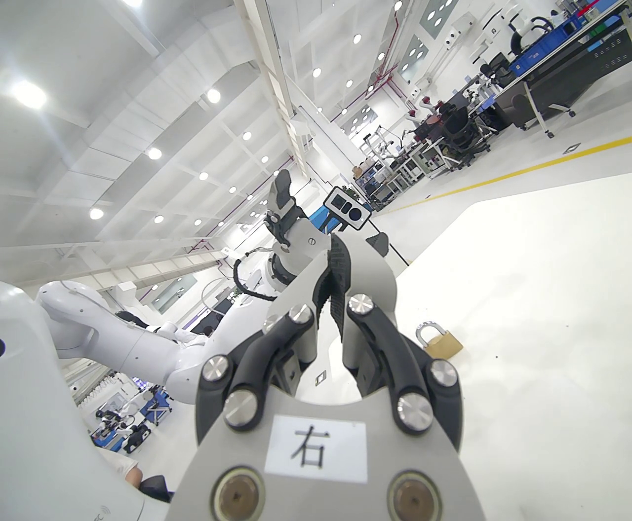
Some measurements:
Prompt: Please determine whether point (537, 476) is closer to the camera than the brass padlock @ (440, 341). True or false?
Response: True

